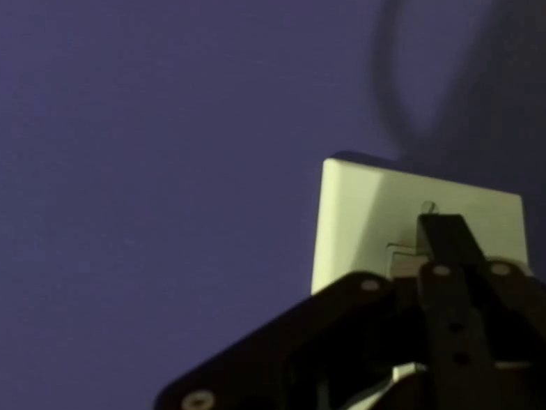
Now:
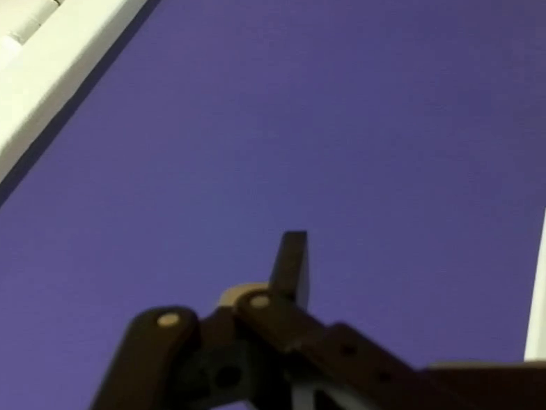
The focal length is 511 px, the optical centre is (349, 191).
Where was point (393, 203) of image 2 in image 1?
out of view
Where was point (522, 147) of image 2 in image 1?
[268, 53]
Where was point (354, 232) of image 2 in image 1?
out of view
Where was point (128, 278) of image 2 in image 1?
out of view
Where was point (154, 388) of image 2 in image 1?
on the gripper
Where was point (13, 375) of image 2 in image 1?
out of view
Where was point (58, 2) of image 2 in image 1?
out of view
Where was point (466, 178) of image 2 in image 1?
[148, 134]
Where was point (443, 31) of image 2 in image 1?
out of view
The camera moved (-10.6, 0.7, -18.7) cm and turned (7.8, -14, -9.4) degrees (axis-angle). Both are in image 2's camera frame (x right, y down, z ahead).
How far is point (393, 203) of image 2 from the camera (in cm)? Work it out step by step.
Match in image 1: out of view, so can't triangulate
Depth by eye ≈ 35.2 cm
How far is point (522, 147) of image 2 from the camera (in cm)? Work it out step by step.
Match in image 1: (268, 53)
Lens distortion: small
Without the rotation = (268, 53) rotated by (-7.8, 14, 9.4) degrees = (411, 125)
Disparity in x = 411 − 522 = -111 px
Pixels from centre = 411 − 349 = 62 px
Depth = (focal length × move right − pixels from centre × move ahead) / disparity = (511 × (-10.6) − 62 × (-18.7)) / (-111) = (-5416.6 − (-1159.4)) / (-111) = -4257.2 / (-111) = 38.4 cm
